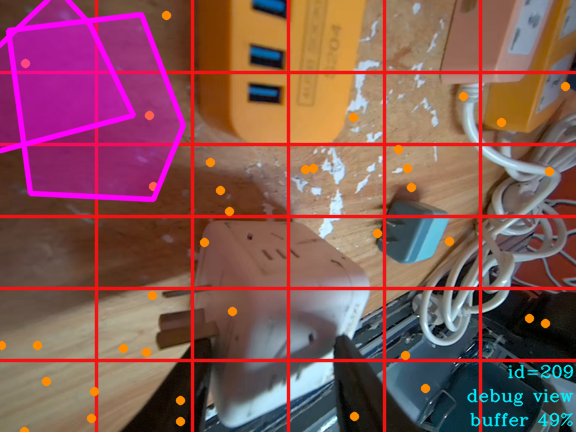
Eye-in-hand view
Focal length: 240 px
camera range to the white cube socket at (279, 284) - 78 mm
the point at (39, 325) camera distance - 88 mm
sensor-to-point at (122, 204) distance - 89 mm
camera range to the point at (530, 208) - 274 mm
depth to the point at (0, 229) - 71 mm
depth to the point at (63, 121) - 71 mm
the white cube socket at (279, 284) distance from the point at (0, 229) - 92 mm
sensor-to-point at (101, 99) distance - 74 mm
